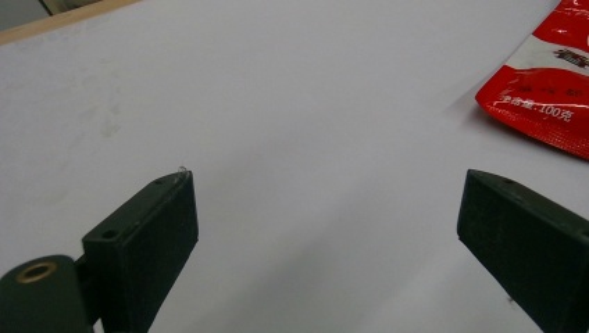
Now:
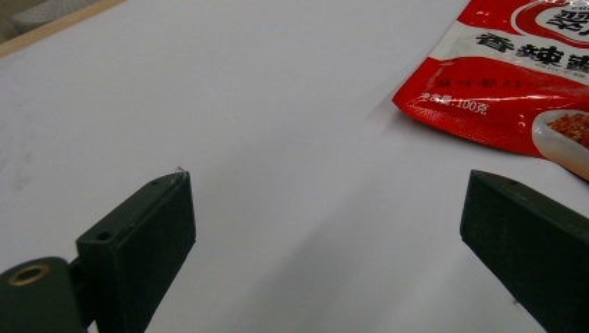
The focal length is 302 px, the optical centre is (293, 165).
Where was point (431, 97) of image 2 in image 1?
[512, 100]
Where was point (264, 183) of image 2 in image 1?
[345, 159]
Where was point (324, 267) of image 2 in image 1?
[405, 239]
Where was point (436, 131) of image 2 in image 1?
[512, 133]
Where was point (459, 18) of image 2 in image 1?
[534, 33]
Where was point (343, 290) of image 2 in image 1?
[425, 262]
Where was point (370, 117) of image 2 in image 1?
[446, 113]
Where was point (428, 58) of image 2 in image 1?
[504, 66]
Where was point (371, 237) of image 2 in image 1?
[450, 219]
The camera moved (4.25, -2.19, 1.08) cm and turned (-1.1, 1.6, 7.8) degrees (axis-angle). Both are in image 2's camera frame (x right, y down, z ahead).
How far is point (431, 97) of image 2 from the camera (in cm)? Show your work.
Same point in image 1: (512, 100)
Lens distortion: small
Without the rotation = (512, 100) rotated by (1.1, -1.6, -7.8) degrees = (490, 67)
Parallax in x = 490 − 431 = 59 px
Pixels from centre = 490 − 293 = 197 px
Depth = (focal length × move right − pixels from centre × move ahead) / parallax = (302 × 4.25 − 197 × 1.08) / 59 = (1283.5 − 212.76) / 59 = 1070.74 / 59 = 18.1 cm
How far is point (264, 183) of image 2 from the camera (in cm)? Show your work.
Same point in image 1: (345, 159)
Lens distortion: small
Without the rotation = (345, 159) rotated by (1.1, -1.6, -7.8) degrees = (335, 147)
Parallax in x = 335 − 264 = 71 px
Pixels from centre = 335 − 293 = 42 px
Depth = (focal length × move right − pixels from centre × move ahead) / parallax = (302 × 4.25 − 42 × 1.08) / 71 = (1283.5 − 45.36) / 71 = 1238.14 / 71 = 17.4 cm
